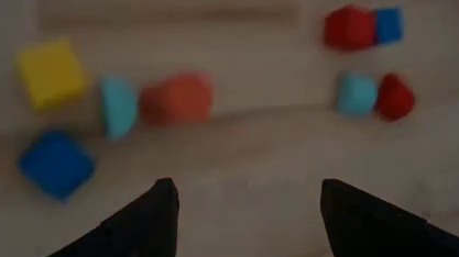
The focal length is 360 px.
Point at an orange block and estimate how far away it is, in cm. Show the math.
Pixel: (176, 101)
Edge pixels: (174, 76), (178, 123)
Size in the image = sqrt((178 - 174)^2 + (123 - 76)^2) = 47 px
Actual size ≈ 2.7 cm
Depth = focal length * actual size / size in the image = 360 * 2.7 / 47 = 20.7 cm
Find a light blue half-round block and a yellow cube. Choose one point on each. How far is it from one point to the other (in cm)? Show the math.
Light blue half-round block: at (357, 96), depth ≈ 31.5 cm
Yellow cube: at (48, 63), depth ≈ 19.6 cm
Gap in the image plane ≈ 21.6 cm
Depth gap = 31.5 - 19.6 = 11.9 cm
Distance = sqrt(gap in the image plane^2 + depth gap^2) = sqrt(21.6^2 + 11.9^2) = 24.7 cm
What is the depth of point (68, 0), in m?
0.227
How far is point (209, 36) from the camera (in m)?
0.270
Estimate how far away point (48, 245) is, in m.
0.227
